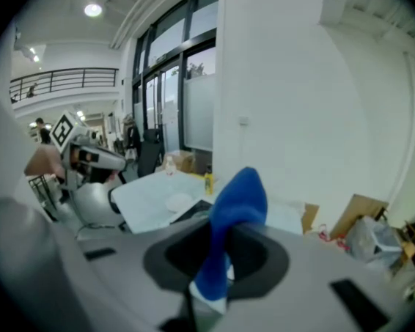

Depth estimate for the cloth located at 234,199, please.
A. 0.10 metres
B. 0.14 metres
A
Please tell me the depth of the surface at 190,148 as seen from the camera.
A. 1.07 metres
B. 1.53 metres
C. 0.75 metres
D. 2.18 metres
D
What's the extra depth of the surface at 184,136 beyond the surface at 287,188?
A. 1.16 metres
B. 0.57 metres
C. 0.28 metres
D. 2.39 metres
A
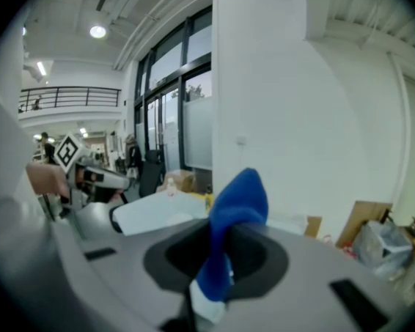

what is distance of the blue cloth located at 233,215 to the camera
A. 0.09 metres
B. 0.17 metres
A
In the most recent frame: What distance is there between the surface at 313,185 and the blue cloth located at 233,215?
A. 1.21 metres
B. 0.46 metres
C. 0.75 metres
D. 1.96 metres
A
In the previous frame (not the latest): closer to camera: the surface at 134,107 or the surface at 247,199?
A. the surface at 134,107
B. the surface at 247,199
B
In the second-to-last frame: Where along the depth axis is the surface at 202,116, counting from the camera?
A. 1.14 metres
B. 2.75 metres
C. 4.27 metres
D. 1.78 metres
D
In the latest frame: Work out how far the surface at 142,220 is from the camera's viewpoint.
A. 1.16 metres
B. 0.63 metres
B
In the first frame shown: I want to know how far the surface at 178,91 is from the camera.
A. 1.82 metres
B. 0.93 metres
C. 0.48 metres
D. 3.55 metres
A
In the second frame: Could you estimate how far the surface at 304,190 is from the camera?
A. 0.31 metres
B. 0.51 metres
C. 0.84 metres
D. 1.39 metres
C
